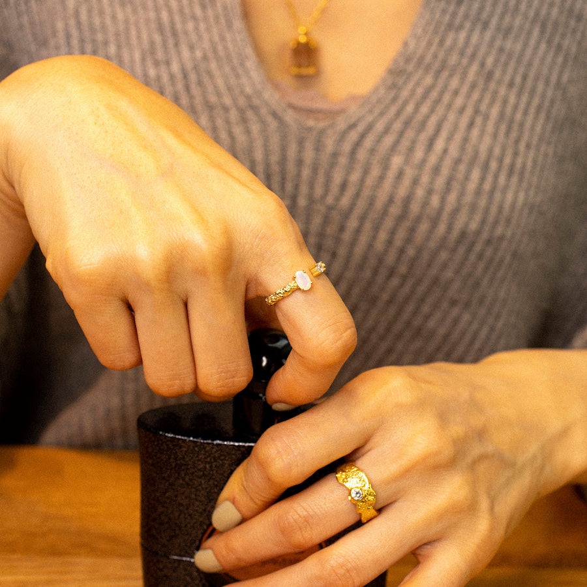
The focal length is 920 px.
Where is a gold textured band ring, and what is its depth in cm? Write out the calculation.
Pixel: (297, 284)
Opposite edges: (267, 303), (325, 265)
Span in pixels = sqrt((325 - 267)^2 + (303 - 265)^2) = 69 px
Actual span: about 2.0 cm
Depth = focal length * actual span / span in pixels = 920 * 2.0 / 69 = 26.7 cm
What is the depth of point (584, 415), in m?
0.344
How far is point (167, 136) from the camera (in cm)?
27.4
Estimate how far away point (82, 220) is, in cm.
25.8
